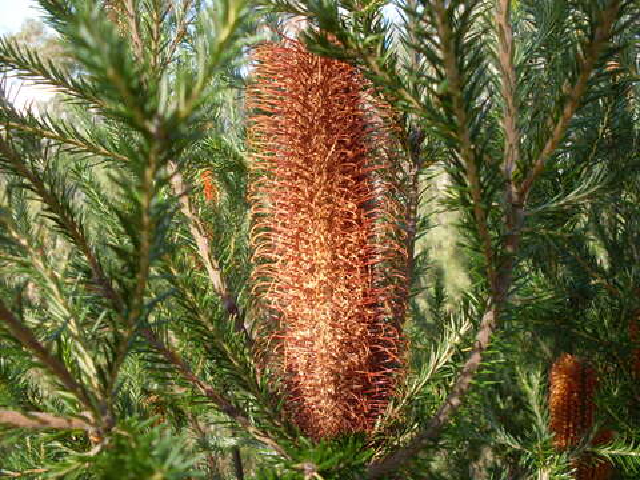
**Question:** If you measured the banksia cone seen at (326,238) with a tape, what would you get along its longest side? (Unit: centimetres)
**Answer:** Approximately 16.8 cm.

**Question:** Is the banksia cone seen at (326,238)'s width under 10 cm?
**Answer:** Yes.

